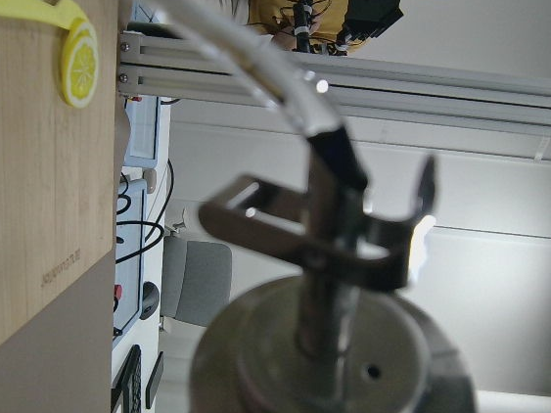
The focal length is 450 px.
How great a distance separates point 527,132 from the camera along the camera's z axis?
50.7cm

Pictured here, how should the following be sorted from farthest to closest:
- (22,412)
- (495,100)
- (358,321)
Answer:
(495,100) > (22,412) > (358,321)

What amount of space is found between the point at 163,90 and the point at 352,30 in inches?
30.58

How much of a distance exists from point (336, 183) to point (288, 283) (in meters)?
0.068

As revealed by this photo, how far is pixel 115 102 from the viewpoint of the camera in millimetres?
493

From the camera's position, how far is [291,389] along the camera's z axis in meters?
0.158

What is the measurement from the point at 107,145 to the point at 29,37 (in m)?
0.166

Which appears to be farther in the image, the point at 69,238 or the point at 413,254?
the point at 69,238

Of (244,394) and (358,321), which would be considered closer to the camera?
(244,394)

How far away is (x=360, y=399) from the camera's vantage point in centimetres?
15.6

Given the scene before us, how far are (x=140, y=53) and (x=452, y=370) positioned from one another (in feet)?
1.476

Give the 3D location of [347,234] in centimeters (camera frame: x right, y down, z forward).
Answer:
(2.3, 0.9, 14.6)

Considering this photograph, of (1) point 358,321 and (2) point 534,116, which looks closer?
(1) point 358,321

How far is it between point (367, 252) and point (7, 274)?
0.850ft

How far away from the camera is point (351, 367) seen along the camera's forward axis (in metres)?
0.166

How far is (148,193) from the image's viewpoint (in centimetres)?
101.3

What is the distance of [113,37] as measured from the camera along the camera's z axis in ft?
1.448

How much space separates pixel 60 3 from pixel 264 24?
1.248 meters

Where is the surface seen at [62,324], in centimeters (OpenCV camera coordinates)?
(-20.5, 11.3, 42.9)

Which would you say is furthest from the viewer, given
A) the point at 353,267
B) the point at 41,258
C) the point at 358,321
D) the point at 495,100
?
the point at 495,100

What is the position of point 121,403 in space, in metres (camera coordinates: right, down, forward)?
(-0.271, 0.348, 0.787)

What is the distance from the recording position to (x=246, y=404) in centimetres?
15.9

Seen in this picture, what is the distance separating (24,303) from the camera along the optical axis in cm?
32.5
